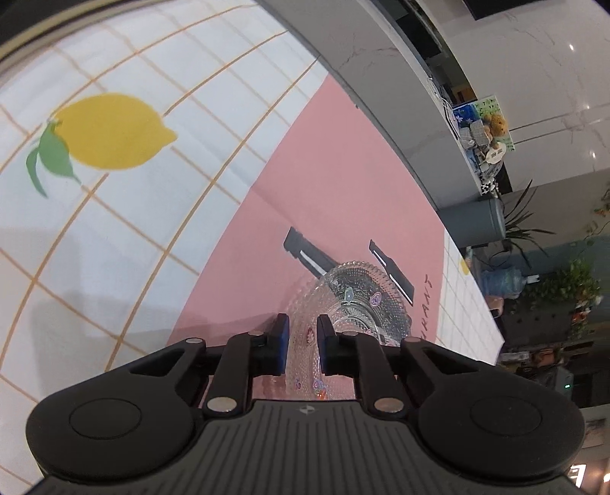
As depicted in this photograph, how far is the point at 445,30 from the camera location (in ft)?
2.956

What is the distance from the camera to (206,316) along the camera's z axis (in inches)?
5.69

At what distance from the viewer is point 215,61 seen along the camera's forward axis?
0.172 m

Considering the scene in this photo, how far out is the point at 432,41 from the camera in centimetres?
104.8

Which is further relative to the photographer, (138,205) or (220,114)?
(220,114)

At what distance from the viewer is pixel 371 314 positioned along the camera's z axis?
0.690 feet

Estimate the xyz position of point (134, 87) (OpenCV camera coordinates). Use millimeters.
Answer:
(-104, -101, 127)

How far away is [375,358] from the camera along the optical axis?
8.4 cm

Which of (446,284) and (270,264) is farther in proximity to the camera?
(446,284)

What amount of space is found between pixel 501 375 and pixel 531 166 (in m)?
1.914

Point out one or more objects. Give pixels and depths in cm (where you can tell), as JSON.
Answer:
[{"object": "pink placemat", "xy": [342, 171], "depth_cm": 25.6}, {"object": "clear glass plate", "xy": [358, 305]}]

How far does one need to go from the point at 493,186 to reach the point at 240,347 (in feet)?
5.864

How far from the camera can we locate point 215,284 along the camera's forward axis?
0.152 m

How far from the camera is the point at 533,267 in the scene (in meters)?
1.975

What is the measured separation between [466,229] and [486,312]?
0.930 m

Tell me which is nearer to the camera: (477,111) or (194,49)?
(194,49)

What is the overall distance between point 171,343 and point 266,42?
265 millimetres

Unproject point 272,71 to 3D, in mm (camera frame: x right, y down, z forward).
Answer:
(-30, -161, 213)
